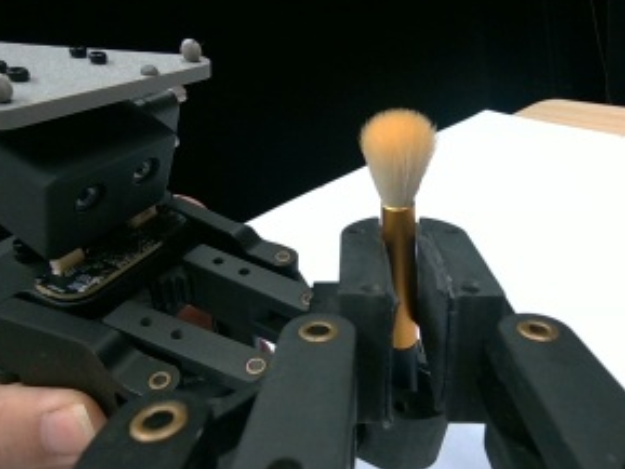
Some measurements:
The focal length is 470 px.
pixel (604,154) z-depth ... 398 millimeters.
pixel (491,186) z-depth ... 420 millimeters.
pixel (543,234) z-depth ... 334 millimeters.
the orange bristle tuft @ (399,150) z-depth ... 85 millimeters.
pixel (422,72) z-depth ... 1374 millimeters.
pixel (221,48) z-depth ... 1080 millimeters.
